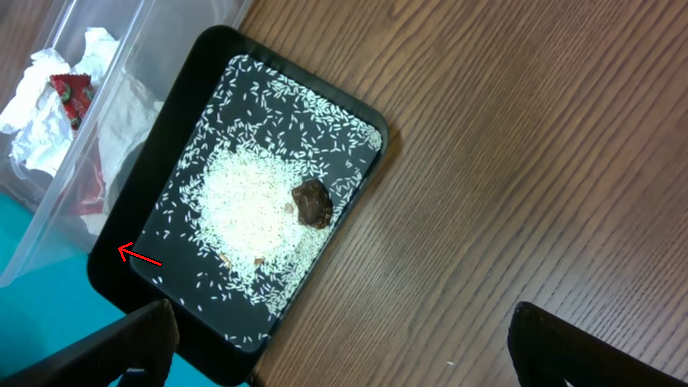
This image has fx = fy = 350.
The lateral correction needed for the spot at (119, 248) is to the left.
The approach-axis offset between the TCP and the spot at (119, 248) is 0.22 m.
